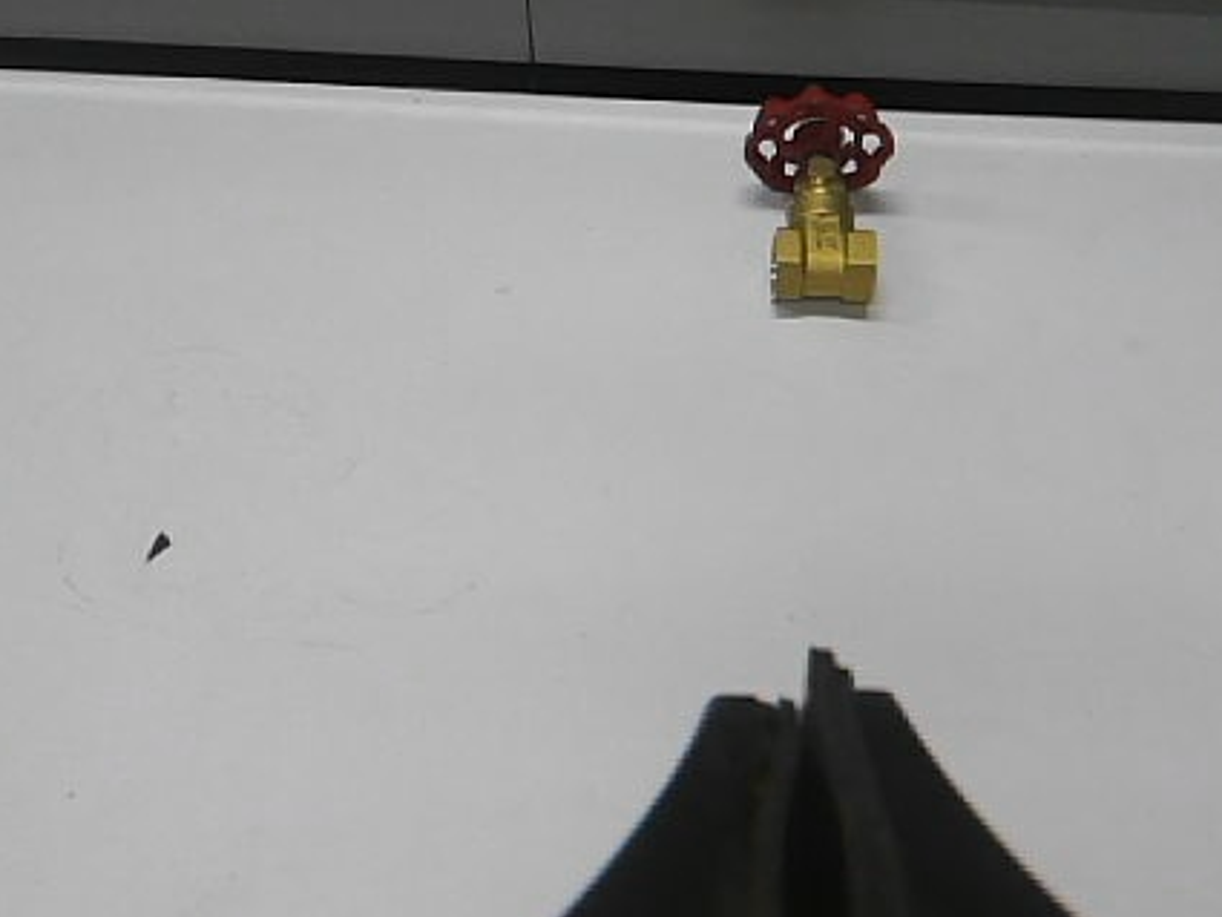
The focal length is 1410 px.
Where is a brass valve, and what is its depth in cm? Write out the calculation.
Pixel: (823, 145)
Endpoints: (813, 301), (822, 89)
Size in the image = sqrt((822 - 813)^2 + (301 - 89)^2) = 212 px
Physical size ≈ 7.4 cm
Depth = focal length * physical size / size in the image = 1410 * 7.4 / 212 = 49.2 cm
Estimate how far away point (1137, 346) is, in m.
0.476
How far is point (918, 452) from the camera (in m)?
0.435
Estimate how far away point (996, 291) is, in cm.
49.0
